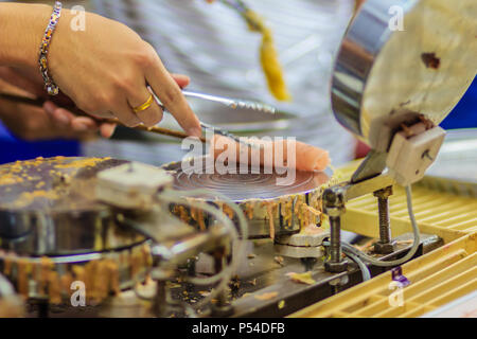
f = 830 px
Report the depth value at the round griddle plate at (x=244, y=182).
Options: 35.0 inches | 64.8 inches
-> 35.0 inches
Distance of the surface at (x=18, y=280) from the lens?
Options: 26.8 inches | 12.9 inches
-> 26.8 inches
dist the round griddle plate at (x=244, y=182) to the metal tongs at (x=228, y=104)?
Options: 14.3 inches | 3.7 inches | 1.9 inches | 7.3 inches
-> 3.7 inches
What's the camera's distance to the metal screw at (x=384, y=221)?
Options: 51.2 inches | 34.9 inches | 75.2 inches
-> 34.9 inches
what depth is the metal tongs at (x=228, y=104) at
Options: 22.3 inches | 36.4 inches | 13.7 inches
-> 36.4 inches
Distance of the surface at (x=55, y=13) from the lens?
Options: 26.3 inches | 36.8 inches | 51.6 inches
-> 36.8 inches
